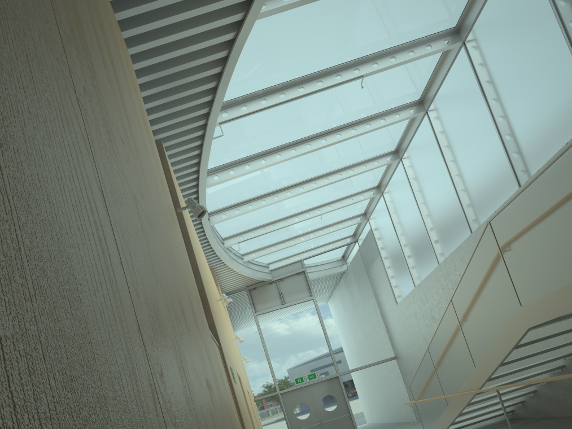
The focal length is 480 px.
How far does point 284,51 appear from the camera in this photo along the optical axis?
7.31 meters

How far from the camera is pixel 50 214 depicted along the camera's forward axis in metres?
0.67

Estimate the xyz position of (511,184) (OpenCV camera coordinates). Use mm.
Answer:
(3398, -412, 7677)

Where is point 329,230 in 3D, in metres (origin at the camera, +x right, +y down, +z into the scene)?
(1.27, 0.48, 14.50)

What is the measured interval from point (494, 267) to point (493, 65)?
3.51 m

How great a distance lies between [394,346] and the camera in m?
14.6

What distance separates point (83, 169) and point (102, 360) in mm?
456

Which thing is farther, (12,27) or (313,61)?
(313,61)

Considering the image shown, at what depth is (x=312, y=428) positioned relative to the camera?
538 inches

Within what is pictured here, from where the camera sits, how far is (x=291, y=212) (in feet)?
41.2

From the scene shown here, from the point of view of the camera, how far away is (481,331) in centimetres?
598

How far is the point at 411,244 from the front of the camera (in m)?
11.8

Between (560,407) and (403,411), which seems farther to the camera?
(403,411)

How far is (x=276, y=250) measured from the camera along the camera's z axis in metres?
14.2

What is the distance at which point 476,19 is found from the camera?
8.02 meters

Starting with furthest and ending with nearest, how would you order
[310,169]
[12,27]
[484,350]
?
[310,169], [484,350], [12,27]

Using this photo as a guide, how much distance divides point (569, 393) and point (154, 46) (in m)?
7.16

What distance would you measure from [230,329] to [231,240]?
2.55 metres

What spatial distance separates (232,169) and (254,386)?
300 inches

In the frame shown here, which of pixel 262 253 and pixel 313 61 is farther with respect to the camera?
pixel 262 253

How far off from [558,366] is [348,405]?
26.8ft

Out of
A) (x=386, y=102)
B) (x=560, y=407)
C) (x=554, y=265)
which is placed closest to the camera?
(x=554, y=265)

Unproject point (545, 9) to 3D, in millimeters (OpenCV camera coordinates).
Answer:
(3073, -2306, 6618)
